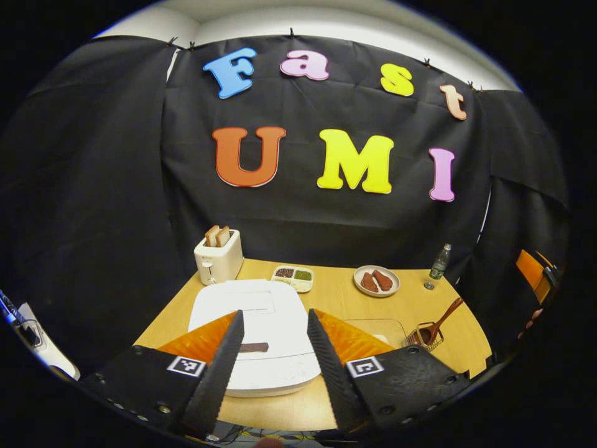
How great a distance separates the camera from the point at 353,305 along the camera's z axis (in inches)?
22.61

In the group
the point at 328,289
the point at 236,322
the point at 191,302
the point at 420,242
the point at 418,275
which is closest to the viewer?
the point at 236,322

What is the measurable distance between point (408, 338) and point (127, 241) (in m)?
1.06

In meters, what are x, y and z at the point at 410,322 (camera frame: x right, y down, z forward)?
(0.361, 0.344, 0.482)

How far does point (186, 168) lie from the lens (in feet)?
2.50

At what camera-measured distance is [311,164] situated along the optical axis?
2.592 ft

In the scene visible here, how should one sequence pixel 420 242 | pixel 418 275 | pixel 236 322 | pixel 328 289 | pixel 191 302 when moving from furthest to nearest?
pixel 420 242 > pixel 418 275 > pixel 328 289 > pixel 191 302 > pixel 236 322

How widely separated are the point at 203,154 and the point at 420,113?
3.330 ft

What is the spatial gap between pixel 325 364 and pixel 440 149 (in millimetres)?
997

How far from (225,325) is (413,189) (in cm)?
91.1

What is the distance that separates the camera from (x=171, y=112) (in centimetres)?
63.6

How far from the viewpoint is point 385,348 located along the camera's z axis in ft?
0.27

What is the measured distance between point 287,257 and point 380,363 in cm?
85.6

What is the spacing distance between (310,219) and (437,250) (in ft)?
2.27

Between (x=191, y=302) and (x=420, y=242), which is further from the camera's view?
(x=420, y=242)

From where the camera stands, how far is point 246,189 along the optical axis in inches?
32.05

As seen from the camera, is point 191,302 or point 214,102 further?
point 214,102

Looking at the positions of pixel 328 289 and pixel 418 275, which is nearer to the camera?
pixel 328 289

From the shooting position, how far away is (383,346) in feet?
0.27

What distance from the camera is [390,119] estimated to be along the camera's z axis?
705mm

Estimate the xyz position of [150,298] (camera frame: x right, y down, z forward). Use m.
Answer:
(-0.716, 0.414, 0.709)

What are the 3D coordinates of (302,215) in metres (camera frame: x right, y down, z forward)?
(0.018, -0.041, 0.855)

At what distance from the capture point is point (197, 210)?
836mm
